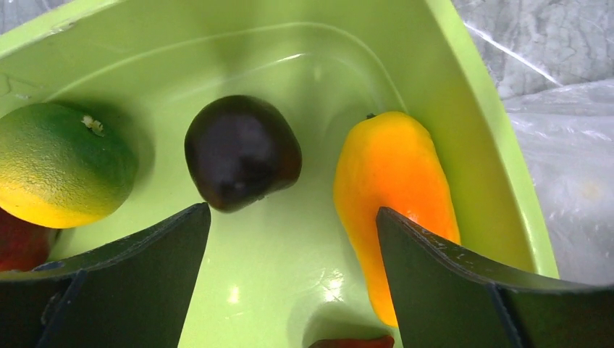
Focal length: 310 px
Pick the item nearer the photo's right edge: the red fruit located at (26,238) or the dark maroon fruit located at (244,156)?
the dark maroon fruit
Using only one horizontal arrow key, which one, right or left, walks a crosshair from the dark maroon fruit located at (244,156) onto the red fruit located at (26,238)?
left
